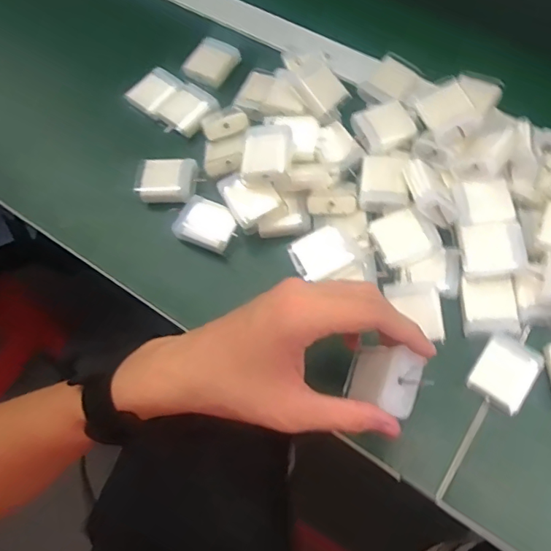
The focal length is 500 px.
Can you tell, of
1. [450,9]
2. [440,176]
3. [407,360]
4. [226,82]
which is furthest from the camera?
[450,9]

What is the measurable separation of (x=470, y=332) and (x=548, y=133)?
8.68 inches

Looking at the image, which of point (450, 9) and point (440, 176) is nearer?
point (440, 176)

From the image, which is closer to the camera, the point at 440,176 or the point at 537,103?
the point at 440,176

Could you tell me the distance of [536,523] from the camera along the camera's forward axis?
337 millimetres

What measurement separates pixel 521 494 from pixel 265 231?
0.283m

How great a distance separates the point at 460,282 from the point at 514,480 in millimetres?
150

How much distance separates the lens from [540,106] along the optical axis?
1008mm

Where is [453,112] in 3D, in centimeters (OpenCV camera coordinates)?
(15.4, -14.0, 41.0)

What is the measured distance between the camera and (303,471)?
3.458 ft

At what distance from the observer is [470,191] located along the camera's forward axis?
0.397 m

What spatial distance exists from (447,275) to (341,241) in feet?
0.296

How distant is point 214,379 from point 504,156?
0.936 ft

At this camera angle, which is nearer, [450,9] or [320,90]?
[320,90]

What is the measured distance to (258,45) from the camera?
1.716ft

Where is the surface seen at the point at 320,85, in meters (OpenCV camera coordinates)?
(0.044, -0.174, 0.450)

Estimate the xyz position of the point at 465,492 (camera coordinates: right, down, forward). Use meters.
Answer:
(0.137, 0.154, 0.348)

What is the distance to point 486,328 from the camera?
0.378m

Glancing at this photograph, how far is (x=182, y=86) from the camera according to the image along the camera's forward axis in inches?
20.49

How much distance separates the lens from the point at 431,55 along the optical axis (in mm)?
1013

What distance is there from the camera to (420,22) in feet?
3.202

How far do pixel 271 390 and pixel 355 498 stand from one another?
86.8 centimetres

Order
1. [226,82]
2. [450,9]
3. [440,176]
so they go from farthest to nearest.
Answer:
1. [450,9]
2. [226,82]
3. [440,176]
